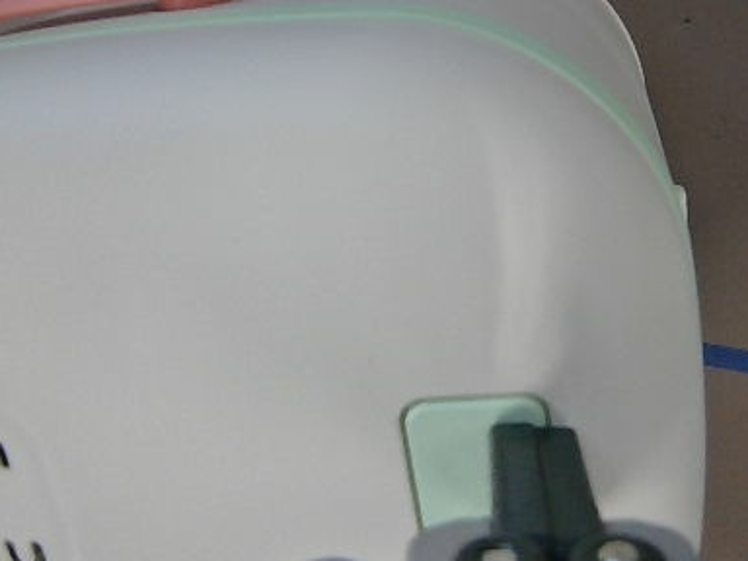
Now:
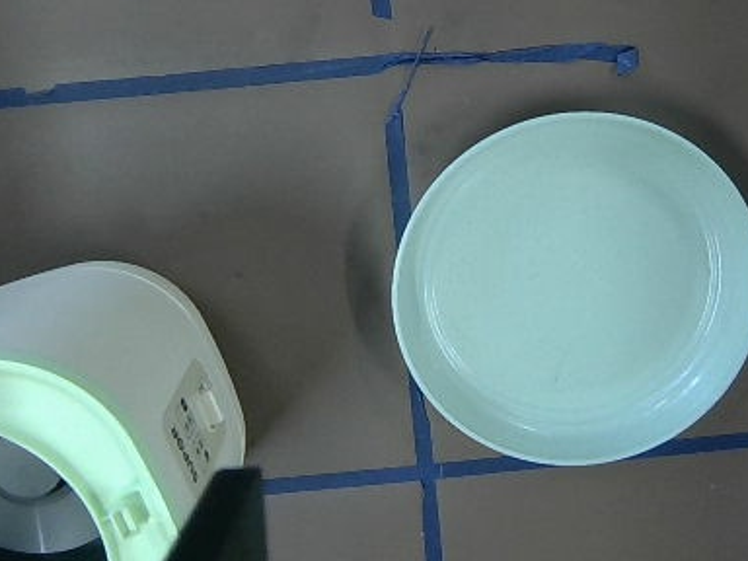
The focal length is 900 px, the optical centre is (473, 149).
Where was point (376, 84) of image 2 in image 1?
out of view
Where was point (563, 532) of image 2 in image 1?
out of view
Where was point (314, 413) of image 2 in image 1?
[722, 255]
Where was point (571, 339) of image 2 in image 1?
out of view
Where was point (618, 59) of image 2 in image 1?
out of view
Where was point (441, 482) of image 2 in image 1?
out of view
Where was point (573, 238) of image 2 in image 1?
out of view
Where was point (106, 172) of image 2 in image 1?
out of view
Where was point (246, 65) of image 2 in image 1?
out of view
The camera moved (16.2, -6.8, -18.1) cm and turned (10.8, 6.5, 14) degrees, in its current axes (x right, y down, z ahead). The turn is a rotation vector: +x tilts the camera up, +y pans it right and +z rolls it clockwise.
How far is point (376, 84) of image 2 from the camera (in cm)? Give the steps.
Same point in image 1: out of view, so can't triangulate
Depth by eye: about 48.0 cm
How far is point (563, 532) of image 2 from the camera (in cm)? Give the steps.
Same point in image 1: out of view, so can't triangulate
Depth by eye: about 54.1 cm
